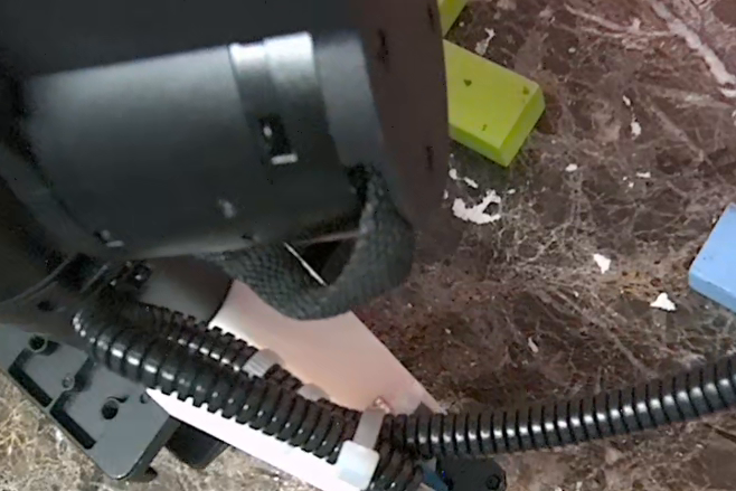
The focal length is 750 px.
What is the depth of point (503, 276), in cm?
29.9
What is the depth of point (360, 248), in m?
0.124
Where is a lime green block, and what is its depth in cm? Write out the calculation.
Location: (496, 101)
Edges: (461, 142), (499, 66)
Apparent size = sqrt((499 - 461)^2 + (142 - 66)^2) = 85 px
Physical size: about 3.4 cm
Distance = focal length * physical size / apparent size = 750 * 3.4 / 85 = 30.0 cm
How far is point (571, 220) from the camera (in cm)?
29.9
